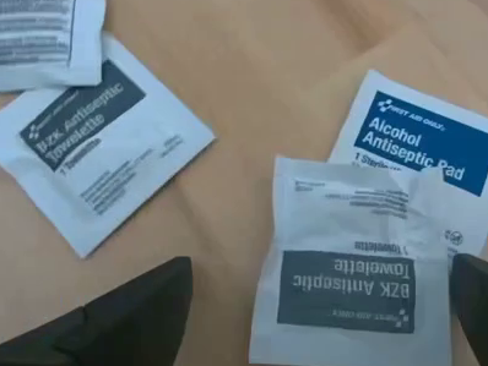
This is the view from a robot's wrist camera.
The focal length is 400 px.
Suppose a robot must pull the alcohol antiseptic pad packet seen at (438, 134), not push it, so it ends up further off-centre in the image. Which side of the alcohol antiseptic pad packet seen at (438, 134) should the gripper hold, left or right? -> right
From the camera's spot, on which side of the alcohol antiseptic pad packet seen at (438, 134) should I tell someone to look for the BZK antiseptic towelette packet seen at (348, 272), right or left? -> left
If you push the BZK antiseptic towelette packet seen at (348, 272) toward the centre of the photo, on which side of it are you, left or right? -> right
